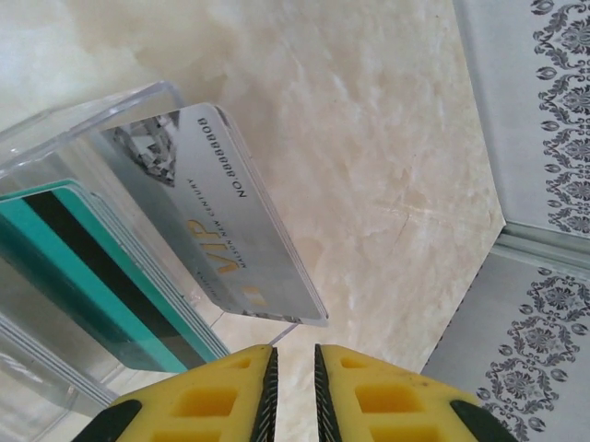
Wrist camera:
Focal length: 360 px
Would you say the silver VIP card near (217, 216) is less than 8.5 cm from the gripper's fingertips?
yes

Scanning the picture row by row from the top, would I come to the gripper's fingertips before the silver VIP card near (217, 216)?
no

